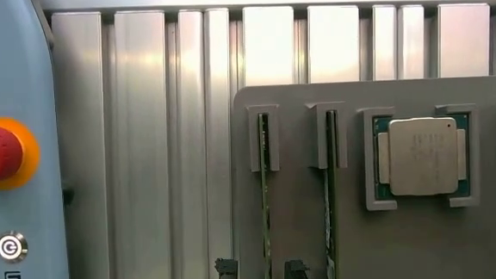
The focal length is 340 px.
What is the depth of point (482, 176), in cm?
20.1
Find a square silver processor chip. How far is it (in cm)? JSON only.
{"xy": [423, 143], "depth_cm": 18.8}
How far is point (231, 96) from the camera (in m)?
0.210
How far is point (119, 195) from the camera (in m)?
0.212
